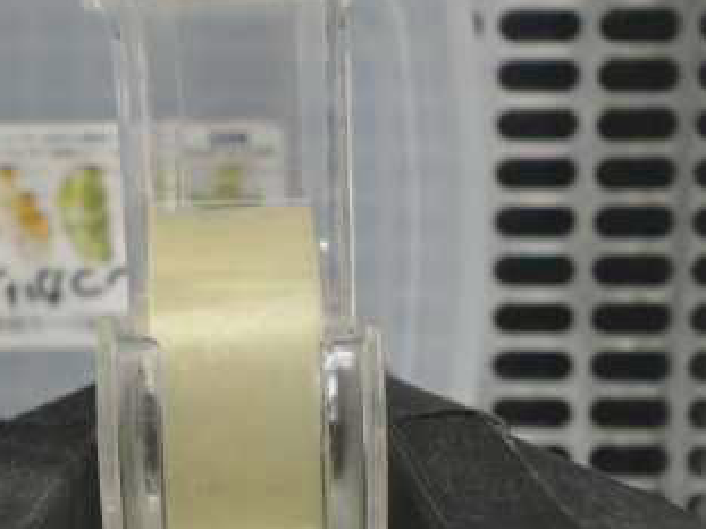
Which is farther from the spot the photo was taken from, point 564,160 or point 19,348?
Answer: point 564,160
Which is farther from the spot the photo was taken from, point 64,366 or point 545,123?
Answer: point 545,123
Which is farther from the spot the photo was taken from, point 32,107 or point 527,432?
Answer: point 527,432
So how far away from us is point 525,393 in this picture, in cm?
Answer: 43.9 centimetres
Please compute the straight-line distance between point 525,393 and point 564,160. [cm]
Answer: 7.2 centimetres
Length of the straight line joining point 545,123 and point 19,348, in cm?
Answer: 18.1 centimetres
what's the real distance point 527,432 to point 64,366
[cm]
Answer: 15.7 centimetres
